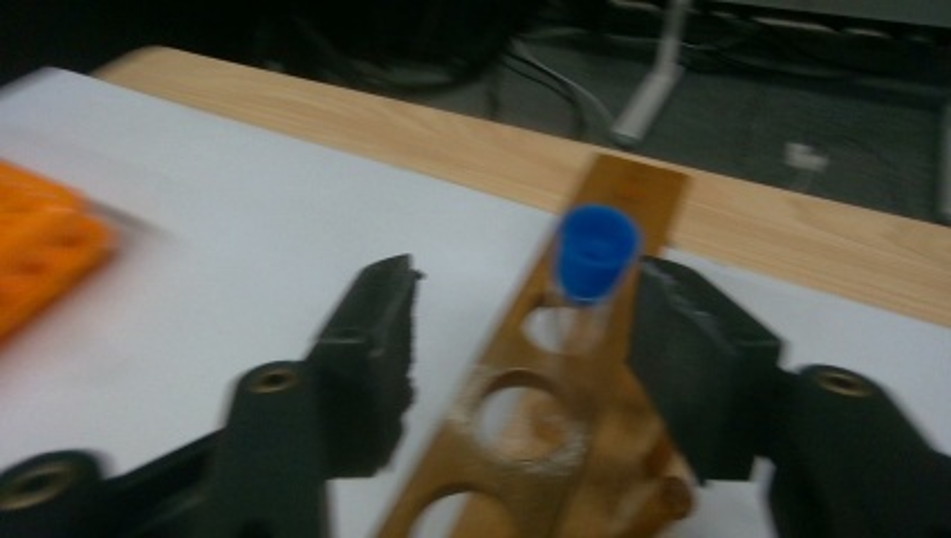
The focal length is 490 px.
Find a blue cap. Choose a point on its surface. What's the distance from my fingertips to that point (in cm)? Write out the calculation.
Where the fingertips would meet: at (513, 296), depth ≈ 11.2 cm
Blue cap: at (599, 243), depth ≈ 10.0 cm
Forward = object depth - fingertip depth = 10.0 - 11.2 = -1.2 cm
Right of the fingertips ≈ 1.7 cm
Down from the fingertips ≈ -1.2 cm
Straight-line distance = √(forward² + right² + down²) = √((-1.2)² + 1.7² + (-1.2)²) = 2.4 cm
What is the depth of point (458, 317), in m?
0.241
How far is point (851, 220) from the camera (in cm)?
28.8
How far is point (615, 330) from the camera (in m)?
0.130
